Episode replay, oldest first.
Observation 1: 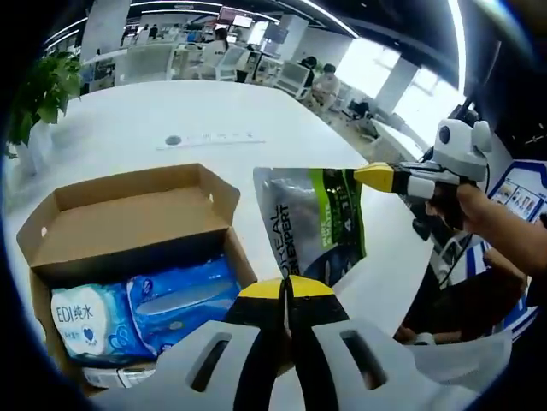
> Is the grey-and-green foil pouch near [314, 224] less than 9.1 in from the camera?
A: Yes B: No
A: Yes
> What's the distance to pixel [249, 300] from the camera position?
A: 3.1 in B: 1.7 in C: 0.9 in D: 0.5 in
A: 3.1 in
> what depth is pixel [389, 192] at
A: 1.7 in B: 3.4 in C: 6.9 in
C: 6.9 in
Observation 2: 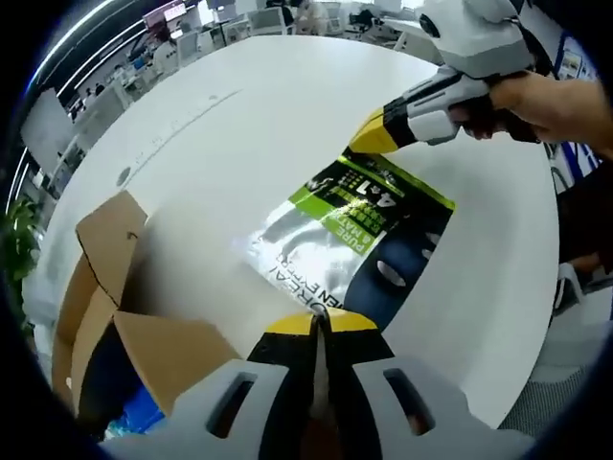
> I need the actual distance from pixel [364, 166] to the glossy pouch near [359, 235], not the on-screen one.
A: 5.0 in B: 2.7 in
B: 2.7 in
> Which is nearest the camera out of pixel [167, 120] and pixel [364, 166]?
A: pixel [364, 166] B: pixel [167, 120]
A: pixel [364, 166]
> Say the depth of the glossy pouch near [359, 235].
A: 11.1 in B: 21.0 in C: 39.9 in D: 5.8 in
D: 5.8 in
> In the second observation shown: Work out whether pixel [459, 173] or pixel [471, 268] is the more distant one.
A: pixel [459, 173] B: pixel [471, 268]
A: pixel [459, 173]
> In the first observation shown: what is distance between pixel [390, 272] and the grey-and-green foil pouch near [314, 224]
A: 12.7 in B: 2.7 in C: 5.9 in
A: 12.7 in
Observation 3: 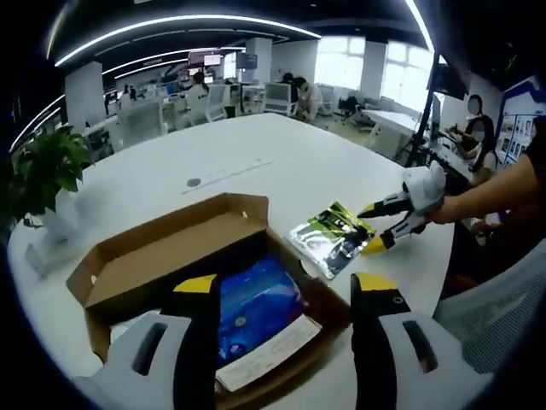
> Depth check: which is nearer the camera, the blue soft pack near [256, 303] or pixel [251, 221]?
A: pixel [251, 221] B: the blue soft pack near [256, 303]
B: the blue soft pack near [256, 303]
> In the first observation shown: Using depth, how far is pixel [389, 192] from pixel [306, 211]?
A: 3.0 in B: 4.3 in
B: 4.3 in
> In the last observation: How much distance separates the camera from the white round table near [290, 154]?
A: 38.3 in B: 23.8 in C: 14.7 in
B: 23.8 in
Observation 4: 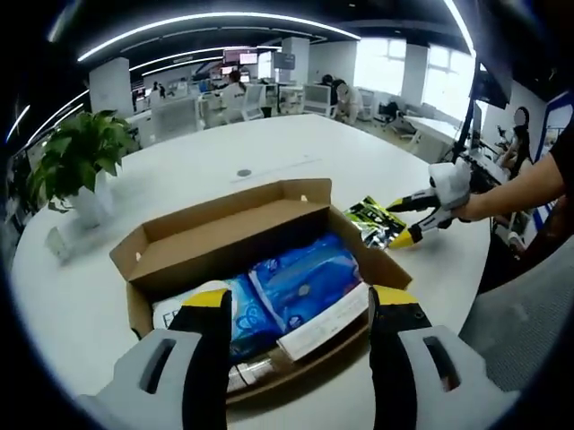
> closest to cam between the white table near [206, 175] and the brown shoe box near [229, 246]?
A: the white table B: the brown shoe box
B: the brown shoe box
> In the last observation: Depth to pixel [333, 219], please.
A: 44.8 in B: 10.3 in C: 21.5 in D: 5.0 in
B: 10.3 in
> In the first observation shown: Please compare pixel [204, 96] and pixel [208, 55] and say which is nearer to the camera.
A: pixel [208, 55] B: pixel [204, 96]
B: pixel [204, 96]
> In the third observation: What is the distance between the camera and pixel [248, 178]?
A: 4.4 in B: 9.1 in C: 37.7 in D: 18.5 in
D: 18.5 in
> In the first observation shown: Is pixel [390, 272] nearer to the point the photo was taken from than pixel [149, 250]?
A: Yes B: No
B: No
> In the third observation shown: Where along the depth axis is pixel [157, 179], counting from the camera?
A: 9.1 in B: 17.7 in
B: 17.7 in
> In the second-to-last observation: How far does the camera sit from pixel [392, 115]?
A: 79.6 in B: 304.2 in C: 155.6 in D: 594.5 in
A: 79.6 in
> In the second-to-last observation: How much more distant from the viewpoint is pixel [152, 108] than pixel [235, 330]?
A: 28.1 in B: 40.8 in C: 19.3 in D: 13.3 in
B: 40.8 in
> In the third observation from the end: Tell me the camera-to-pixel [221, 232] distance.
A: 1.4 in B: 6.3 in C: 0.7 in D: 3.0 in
B: 6.3 in
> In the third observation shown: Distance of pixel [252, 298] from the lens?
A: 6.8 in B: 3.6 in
A: 6.8 in
